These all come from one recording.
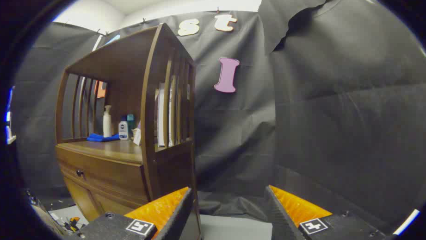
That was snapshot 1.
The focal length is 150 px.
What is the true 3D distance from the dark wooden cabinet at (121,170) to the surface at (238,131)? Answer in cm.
82.6 centimetres
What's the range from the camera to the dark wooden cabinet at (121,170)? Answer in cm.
27.1 centimetres
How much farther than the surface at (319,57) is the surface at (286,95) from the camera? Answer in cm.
28.0 centimetres
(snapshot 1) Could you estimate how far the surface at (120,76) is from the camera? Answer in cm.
68.4 centimetres
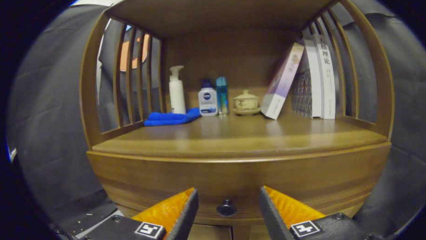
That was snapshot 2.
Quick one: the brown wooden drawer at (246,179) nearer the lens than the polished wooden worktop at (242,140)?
yes
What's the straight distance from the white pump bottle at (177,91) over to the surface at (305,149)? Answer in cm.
40.7 centimetres
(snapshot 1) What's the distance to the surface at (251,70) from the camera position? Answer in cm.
99.4 centimetres
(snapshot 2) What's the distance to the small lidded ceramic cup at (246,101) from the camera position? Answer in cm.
41.8 centimetres
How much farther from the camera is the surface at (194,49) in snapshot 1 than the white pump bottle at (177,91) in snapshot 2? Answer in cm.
59.9 centimetres
